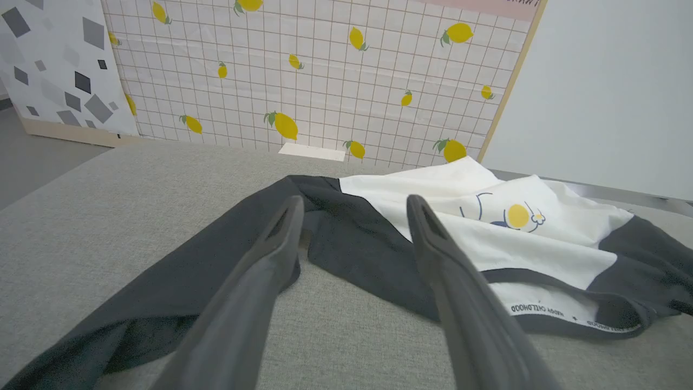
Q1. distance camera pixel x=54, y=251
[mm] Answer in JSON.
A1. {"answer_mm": 221}

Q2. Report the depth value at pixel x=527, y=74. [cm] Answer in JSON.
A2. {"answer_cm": 91.2}

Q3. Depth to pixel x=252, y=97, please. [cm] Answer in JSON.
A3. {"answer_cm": 86.8}

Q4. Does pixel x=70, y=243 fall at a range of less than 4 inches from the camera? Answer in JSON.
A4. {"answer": false}

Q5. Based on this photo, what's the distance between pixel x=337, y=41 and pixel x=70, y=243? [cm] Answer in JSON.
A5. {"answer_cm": 74.2}

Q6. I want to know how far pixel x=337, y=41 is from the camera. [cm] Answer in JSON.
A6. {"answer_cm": 75.7}

